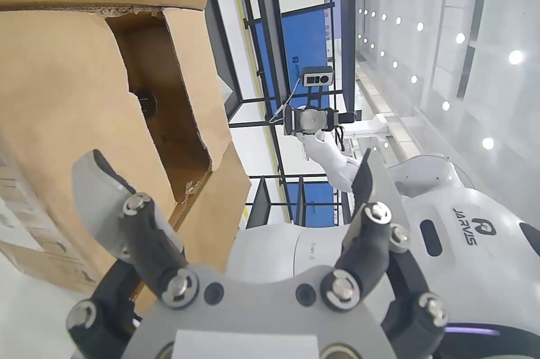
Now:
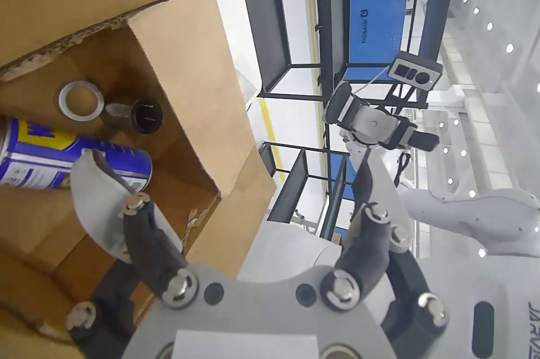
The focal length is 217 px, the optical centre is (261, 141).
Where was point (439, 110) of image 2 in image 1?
[370, 137]
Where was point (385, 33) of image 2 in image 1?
hidden
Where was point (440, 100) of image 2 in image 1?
[369, 128]
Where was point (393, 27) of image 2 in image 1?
hidden
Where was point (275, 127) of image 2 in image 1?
hidden
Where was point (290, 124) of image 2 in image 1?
[246, 160]
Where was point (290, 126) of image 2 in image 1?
[246, 161]
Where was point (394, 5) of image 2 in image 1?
[317, 53]
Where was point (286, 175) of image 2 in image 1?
[248, 209]
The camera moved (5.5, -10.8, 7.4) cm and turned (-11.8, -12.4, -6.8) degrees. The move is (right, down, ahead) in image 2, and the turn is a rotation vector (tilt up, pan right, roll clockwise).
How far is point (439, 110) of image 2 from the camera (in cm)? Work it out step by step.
Match in image 1: (370, 137)
Lens distortion: too large to triangulate
Depth by eye: about 433.7 cm
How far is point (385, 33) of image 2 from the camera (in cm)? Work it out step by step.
Match in image 1: hidden, so can't triangulate
Depth by eye: about 247.5 cm
